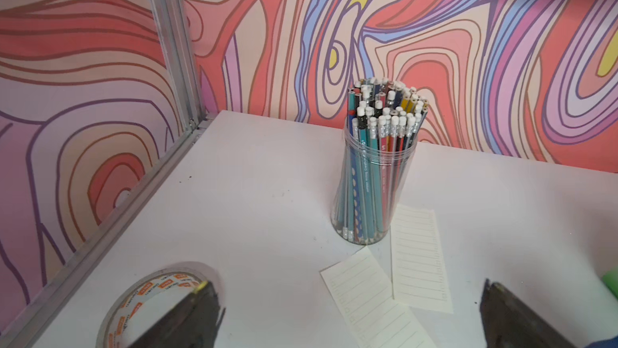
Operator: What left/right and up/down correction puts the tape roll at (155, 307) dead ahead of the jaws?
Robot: 18.3 cm left; 15.8 cm down
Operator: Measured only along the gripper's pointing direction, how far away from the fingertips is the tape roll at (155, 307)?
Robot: 10.1 cm
